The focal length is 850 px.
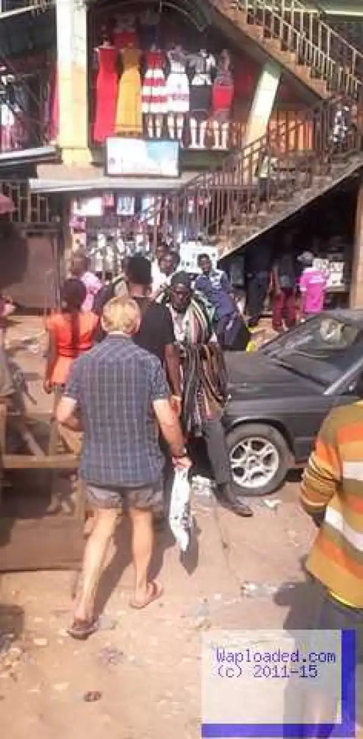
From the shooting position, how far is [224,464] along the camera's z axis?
6.11 meters

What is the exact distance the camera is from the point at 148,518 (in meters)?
4.53

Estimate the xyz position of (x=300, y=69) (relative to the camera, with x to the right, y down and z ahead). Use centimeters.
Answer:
(213, -535, 1509)

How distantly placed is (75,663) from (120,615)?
0.51m

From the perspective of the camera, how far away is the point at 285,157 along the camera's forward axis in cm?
1388

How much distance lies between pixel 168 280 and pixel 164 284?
0.22 metres

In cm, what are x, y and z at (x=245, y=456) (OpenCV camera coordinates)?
(49, 67, 650)

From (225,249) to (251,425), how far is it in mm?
7047

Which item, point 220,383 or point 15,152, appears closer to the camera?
point 220,383

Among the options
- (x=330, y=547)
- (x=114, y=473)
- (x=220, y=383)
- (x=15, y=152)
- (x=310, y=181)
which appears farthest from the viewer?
(x=15, y=152)

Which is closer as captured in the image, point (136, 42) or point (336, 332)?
point (336, 332)

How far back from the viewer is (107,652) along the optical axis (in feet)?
14.0

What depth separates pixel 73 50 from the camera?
14664mm

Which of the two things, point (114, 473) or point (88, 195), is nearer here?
point (114, 473)

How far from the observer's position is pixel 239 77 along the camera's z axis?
1596cm

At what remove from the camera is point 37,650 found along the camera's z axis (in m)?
4.27

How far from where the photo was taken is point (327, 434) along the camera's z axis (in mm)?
2943

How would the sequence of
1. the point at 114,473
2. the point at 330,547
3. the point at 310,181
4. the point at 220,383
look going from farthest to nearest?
the point at 310,181 > the point at 220,383 > the point at 114,473 > the point at 330,547

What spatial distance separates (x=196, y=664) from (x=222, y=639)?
0.92 feet

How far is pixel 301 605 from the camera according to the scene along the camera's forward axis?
15.8 feet

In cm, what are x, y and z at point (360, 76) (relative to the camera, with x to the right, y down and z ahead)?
(321, -525, 1517)

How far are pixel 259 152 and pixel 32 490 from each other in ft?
29.8

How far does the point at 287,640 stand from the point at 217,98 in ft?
40.8
